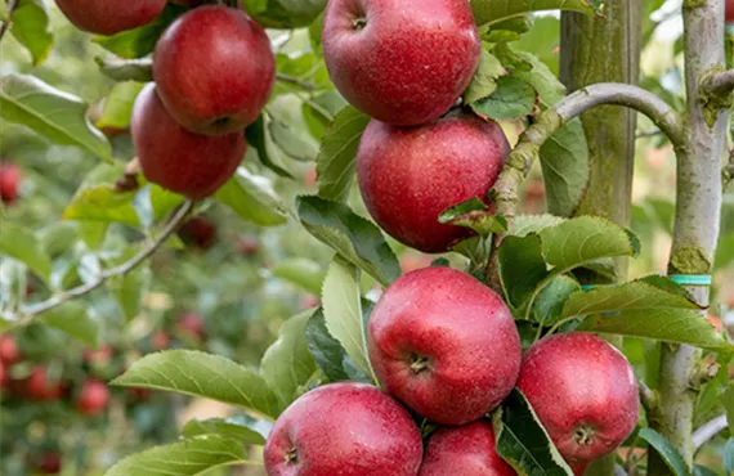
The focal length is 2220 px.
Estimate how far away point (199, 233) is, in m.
4.076
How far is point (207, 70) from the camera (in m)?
1.282
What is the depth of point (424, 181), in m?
1.089
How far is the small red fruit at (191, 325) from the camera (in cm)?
370.3
